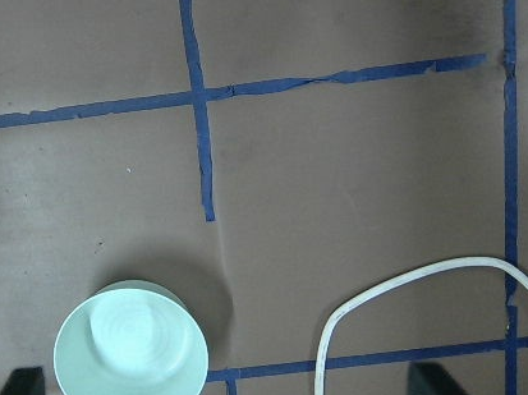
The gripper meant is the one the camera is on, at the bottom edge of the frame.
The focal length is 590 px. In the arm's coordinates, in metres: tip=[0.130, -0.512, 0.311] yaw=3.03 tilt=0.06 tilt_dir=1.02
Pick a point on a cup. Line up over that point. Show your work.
Cup: at (129, 348)
Going straight down, the gripper lands at: (206, 179)
Error right in the picture ≈ -0.065 m
Error up in the picture ≈ -0.145 m
Picture right, in the arm's axes = (cos(yaw), sin(yaw)) = (cos(3.03), sin(3.03)) = (-0.994, 0.111)
Picture up, in the arm's axes = (-sin(yaw), cos(yaw)) = (-0.111, -0.994)
Move = error right · picture right + error up · picture up = -0.065 · (-0.994, 0.111) + (-0.145) · (-0.111, -0.994) = (0.081, 0.137) m
Target = tip + move = (0.130, -0.512) + (0.081, 0.137) = (0.211, -0.375) m
Length of the move = √(0.081² + 0.137²) = 0.159 m
Lined up before the move (within 0.02 m)? 0.159 ≥ 0.02, so no
